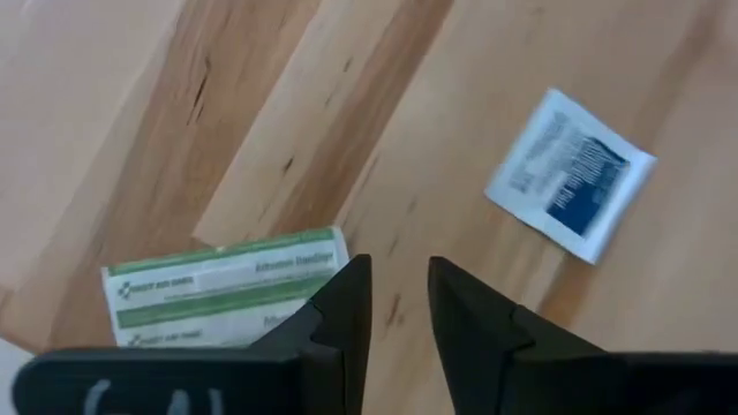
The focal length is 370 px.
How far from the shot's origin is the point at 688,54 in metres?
0.159

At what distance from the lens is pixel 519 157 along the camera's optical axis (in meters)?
0.153

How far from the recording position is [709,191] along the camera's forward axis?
0.530 feet

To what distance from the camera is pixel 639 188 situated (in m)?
0.158

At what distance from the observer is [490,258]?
0.500 ft

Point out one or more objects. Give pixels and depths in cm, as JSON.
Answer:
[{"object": "greenish-tan strip packet", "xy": [225, 301], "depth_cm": 14.1}, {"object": "white square packet", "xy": [572, 174], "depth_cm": 15.5}]

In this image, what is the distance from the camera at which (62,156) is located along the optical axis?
13.6 cm

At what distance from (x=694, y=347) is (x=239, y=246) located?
0.652ft

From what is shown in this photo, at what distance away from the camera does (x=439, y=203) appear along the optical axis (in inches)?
5.90

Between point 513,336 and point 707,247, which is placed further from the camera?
point 707,247

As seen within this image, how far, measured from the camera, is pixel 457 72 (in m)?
0.149

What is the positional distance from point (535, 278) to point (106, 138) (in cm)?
17.6

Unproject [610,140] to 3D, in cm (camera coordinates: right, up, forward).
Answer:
(10.1, 3.0, 15.7)

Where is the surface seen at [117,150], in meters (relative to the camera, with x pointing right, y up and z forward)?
(-0.095, 0.023, 0.138)

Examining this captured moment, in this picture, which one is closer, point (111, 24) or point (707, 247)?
point (111, 24)

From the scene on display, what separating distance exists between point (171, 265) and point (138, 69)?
7.4 centimetres

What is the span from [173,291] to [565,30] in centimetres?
18.8

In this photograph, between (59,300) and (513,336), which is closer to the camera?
(513,336)
